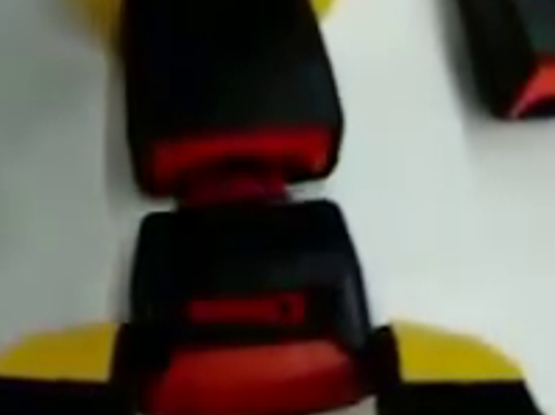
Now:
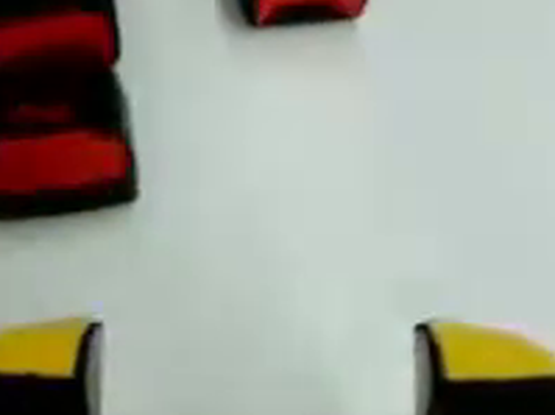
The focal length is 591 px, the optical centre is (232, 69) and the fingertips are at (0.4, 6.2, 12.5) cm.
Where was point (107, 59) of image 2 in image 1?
[316, 172]
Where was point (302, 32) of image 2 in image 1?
out of view
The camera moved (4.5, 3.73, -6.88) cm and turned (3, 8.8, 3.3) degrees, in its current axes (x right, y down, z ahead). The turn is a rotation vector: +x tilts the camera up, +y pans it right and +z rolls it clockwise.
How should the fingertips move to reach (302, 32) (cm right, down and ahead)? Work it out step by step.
In image 1: out of view, so can't triangulate
Depth by eye ≈ 24.0 cm
Right of the camera = (x - centre x) * depth / focal length = (302 - 232) * 24.0 / 591 = 2.8 cm
Down from the camera = (y - centre y) * depth / focal length = (32 - 69) * 24.0 / 591 = -1.5 cm
From the fingertips = (right, down, depth) - fingertips = (2.8, -1.5, 24.0) - (0.4, 6.2, 12.5) = (2.4, -7.7, 11.5) cm
If I closed now, would that point be between the fingertips? no
